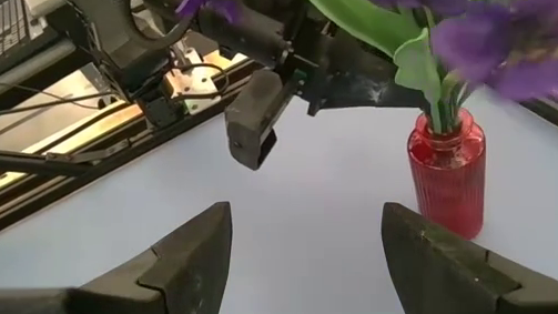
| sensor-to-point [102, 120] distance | 23.7 inches |
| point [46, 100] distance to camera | 30.0 inches |
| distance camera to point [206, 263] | 3.1 inches |
